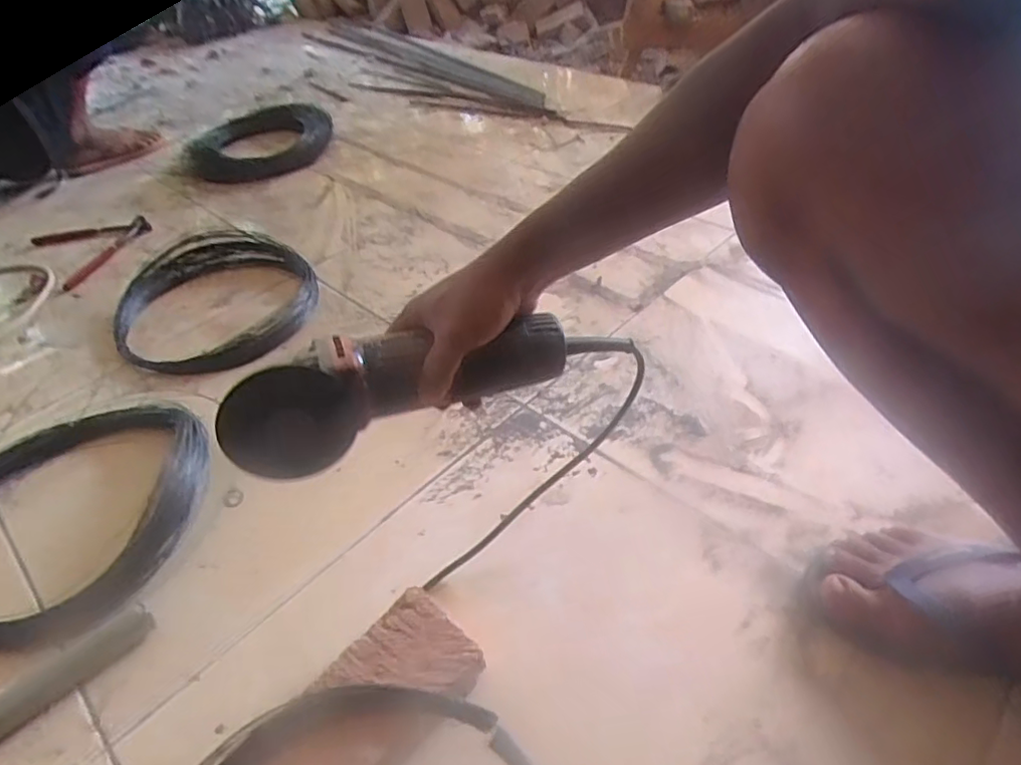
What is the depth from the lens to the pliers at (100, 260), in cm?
100.2
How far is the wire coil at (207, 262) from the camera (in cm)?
83.5
